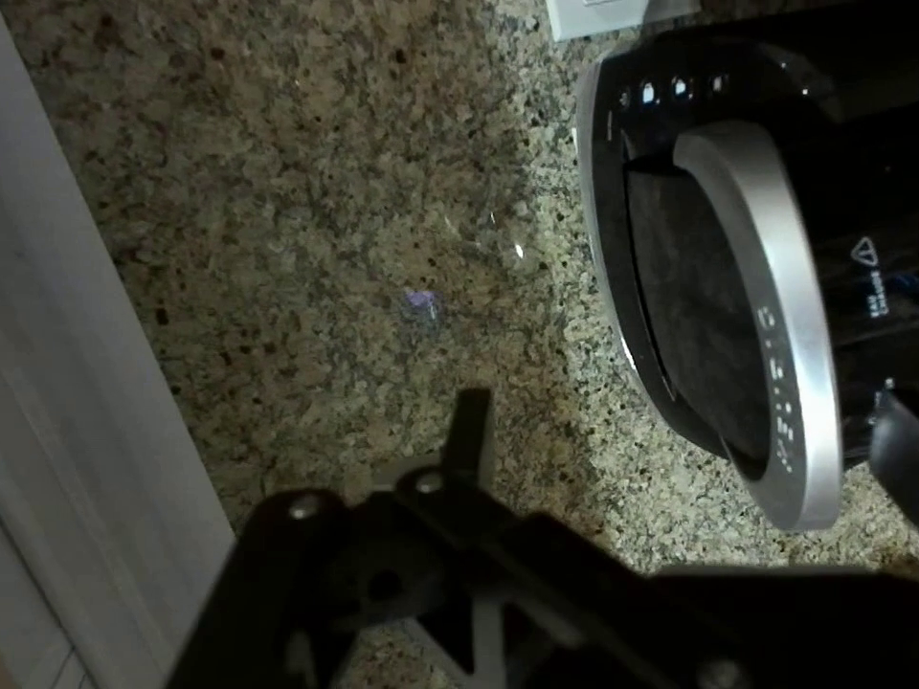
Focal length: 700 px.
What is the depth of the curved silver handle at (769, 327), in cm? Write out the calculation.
True size ≈ 12.3 cm
Opposite edges: (724, 122), (813, 528)
Size in pixels = √((813 - 724)² + (528 - 122)²) = 416 px
Distance from the camera = focal length · true size / size in pixels = 700 · 12.3 / 416 = 20.7 cm
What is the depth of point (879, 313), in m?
0.19
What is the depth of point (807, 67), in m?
0.25
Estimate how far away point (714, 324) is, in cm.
24.5
